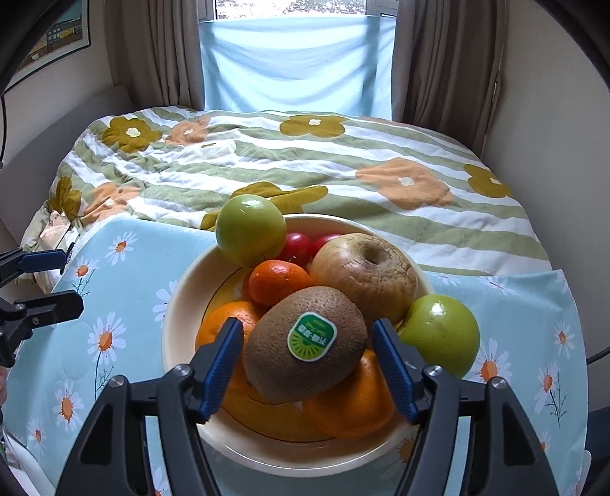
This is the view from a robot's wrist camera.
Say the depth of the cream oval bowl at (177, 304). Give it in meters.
0.158
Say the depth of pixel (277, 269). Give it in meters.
0.137
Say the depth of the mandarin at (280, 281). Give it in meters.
0.133
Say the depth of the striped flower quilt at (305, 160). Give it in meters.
0.706
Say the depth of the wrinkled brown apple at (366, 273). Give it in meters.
0.130
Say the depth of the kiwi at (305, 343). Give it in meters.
0.094
